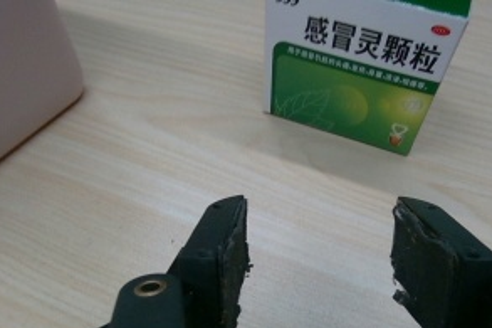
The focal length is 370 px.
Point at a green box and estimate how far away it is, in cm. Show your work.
Position in the image: (358, 54)
Opposite edges: (266, 74), (442, 77)
Size in the image = √((442 − 266)² + (77 − 74)²) = 176 px
Real size ≈ 8.5 cm
Depth = focal length × real size / size in the image = 370 × 8.5 / 176 = 17.9 cm
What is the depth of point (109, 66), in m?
0.23
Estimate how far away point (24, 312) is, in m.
0.13
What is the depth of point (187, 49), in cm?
25.0
